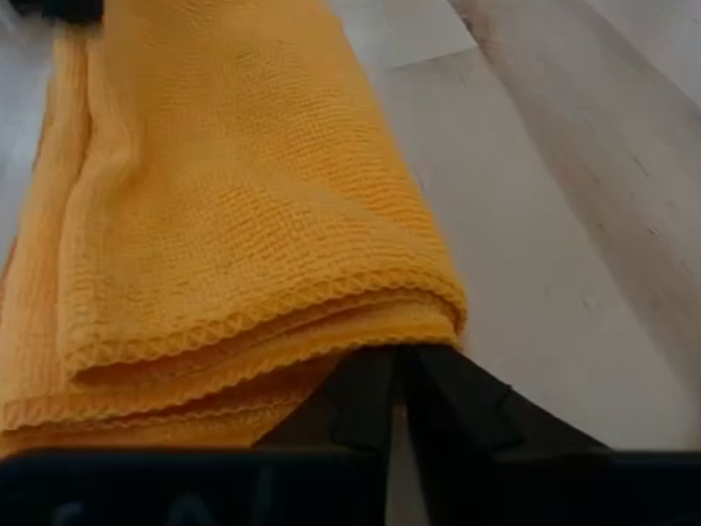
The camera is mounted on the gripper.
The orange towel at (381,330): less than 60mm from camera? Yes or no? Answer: No.
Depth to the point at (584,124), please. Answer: It's about 125mm away.
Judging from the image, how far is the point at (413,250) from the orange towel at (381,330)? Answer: Somewhere around 16mm.
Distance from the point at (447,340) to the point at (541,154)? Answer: Close to 58mm.
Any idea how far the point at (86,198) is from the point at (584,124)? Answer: 119mm
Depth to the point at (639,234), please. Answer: Somewhere near 103mm.
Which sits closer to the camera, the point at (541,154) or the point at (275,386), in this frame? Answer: The point at (275,386) is closer.
